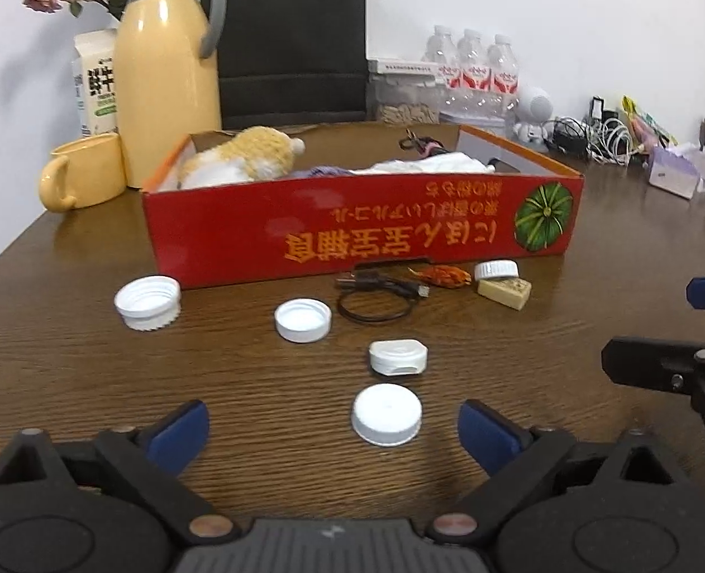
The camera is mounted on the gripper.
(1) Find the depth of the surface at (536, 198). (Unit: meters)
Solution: approximately 0.291 m
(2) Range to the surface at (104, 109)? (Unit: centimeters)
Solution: approximately 47.6 cm
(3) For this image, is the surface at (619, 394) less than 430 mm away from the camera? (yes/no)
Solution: yes
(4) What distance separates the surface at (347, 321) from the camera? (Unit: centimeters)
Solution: approximately 24.2 cm
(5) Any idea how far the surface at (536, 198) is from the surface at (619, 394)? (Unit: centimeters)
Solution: approximately 16.2 cm
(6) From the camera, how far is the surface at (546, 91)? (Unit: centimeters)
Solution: approximately 76.3 cm
